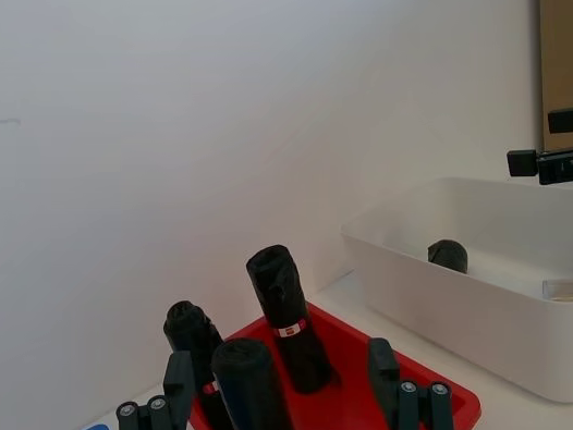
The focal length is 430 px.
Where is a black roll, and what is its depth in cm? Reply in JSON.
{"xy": [271, 268], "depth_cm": 39.3}
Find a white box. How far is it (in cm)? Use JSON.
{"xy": [525, 235], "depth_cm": 52.3}
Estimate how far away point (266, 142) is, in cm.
55.3
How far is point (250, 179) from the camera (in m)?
0.55
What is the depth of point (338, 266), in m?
0.65
